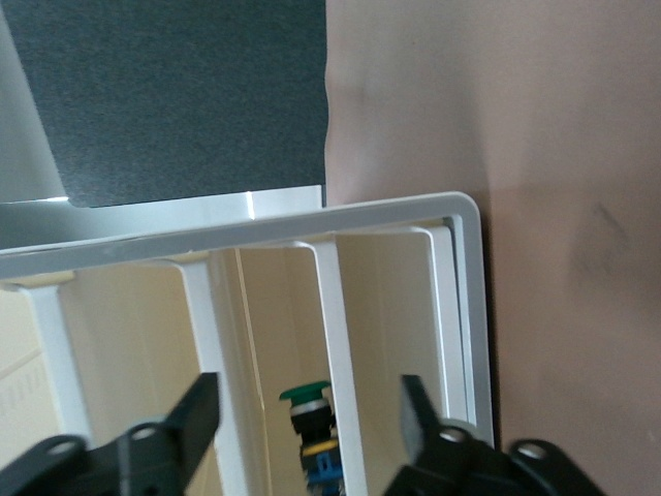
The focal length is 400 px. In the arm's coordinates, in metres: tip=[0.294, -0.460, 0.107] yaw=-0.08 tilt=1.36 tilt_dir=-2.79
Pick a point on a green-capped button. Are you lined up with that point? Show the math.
Green-capped button: pixel (306, 393)
Going straight down, the gripper lands at: (550, 353)
Offset right in the image ~ -0.073 m
Offset up in the image ~ -0.075 m
Image right, in the arm's axes = (cos(yaw), sin(yaw)) = (cos(-0.08), sin(-0.08)) = (0.997, -0.080)
Image up, in the arm's axes = (-sin(yaw), cos(yaw)) = (0.080, 0.997)
Move = offset right * image right + offset up * image up = -0.073 * (0.997, -0.080) + (-0.075) * (0.080, 0.997) = (-0.079, -0.069) m
New position = tip + move = (0.294, -0.460) + (-0.079, -0.069) = (0.215, -0.529) m
Distance to move = sqrt((-0.079)**2 + (-0.069)**2) = 0.105 m
Lined up (within 0.02 m)? 0.105 >= 0.02, so no
